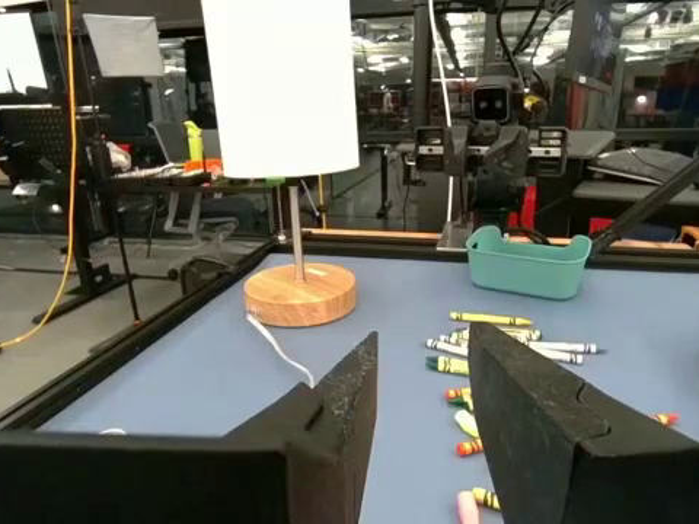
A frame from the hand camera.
Input: is the point at column 130, row 223 behind the point at column 302, row 284 depth-wise
Yes or no?
Output: Yes
Input: what is distance of the point at column 459, row 390 to the camera
Answer in a sentence.
Output: By my estimate, the point at column 459, row 390 is 40.1 centimetres from the camera.
Input: Determine whether the point at column 211, row 409 is located at a distance greater than 80 centimetres from the camera. Yes or no?
Output: No
Input: How far does the point at column 303, row 419 lie from the point of view of this shot? Answer in a sentence.
Output: The z-distance from the camera to the point at column 303, row 419 is 6.3 centimetres.
Input: Looking at this photo, what's the depth of the point at column 243, row 223? Answer in a sentence.
Output: The camera's distance to the point at column 243, row 223 comes out to 328.5 centimetres.
Input: Guess how far the point at column 201, row 299 is from the lens. Answer in a sentence.
Output: By my estimate, the point at column 201, row 299 is 61.7 centimetres from the camera.
